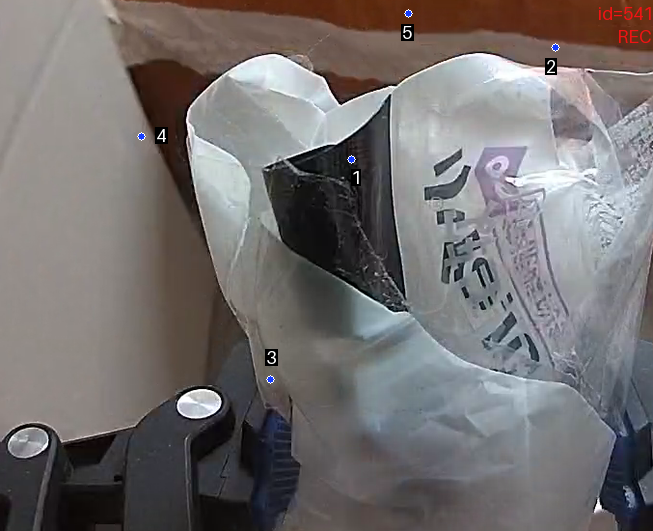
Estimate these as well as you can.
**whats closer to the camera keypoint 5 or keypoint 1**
keypoint 1

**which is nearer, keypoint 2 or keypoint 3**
keypoint 3

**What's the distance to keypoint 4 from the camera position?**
~0.553 m

